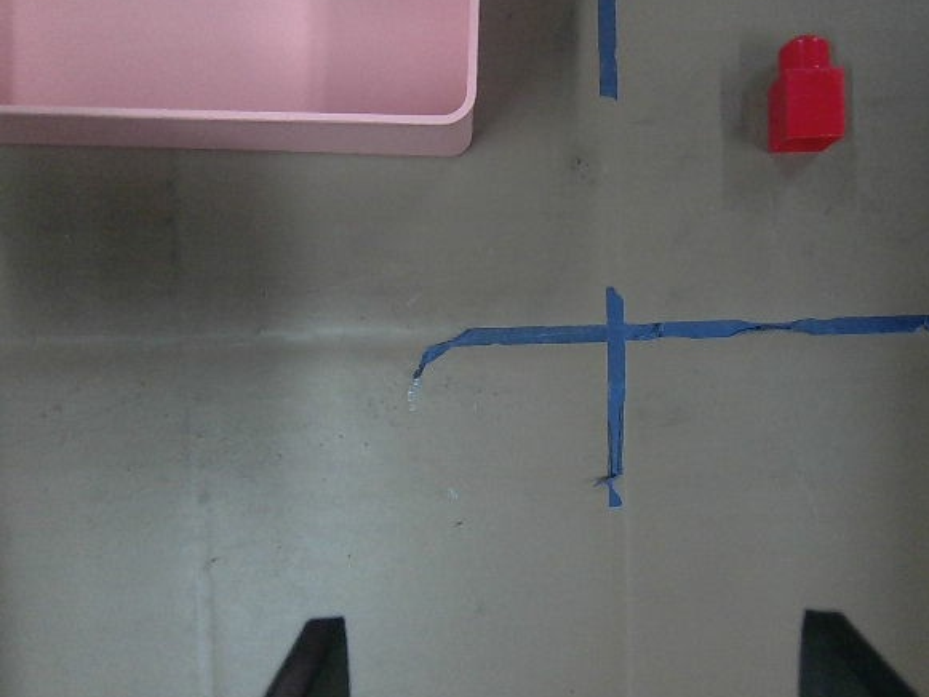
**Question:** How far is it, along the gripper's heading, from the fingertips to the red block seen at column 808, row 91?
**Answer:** Roughly 25.1 cm.

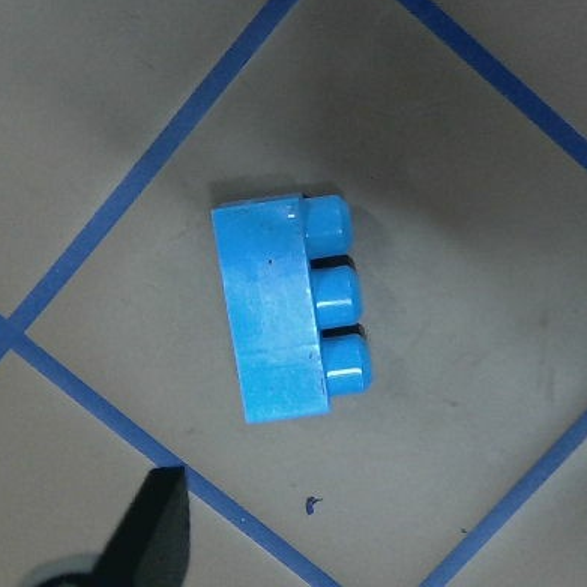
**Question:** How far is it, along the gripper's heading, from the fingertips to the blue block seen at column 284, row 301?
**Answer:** Roughly 13.4 cm.

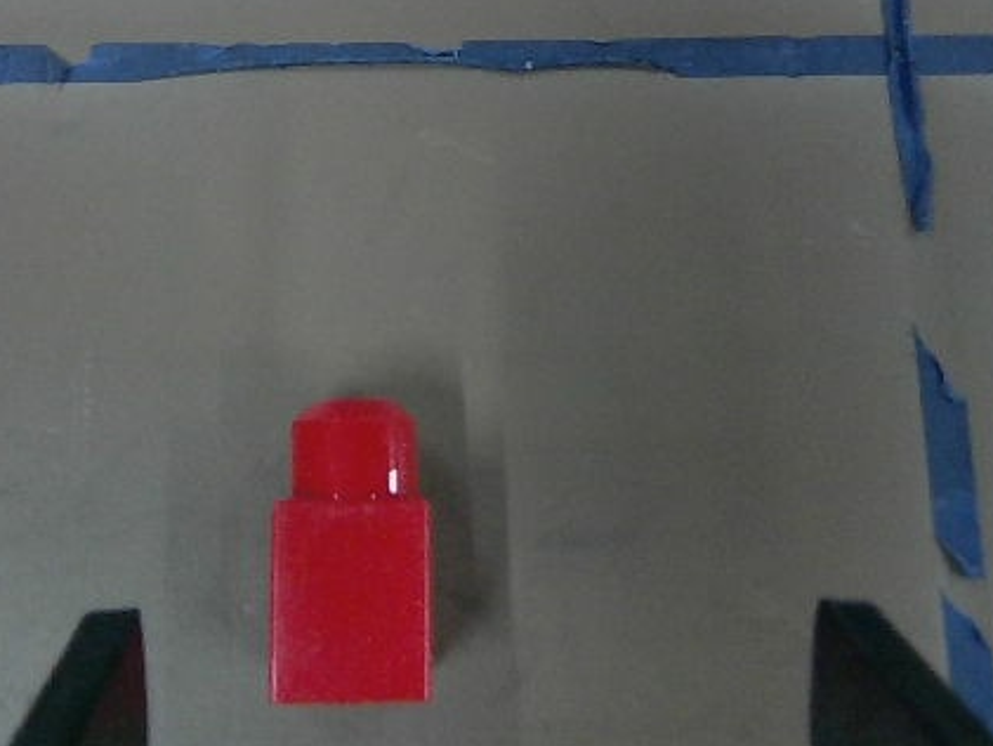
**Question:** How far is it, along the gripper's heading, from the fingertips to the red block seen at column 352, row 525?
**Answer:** Roughly 5.1 cm.

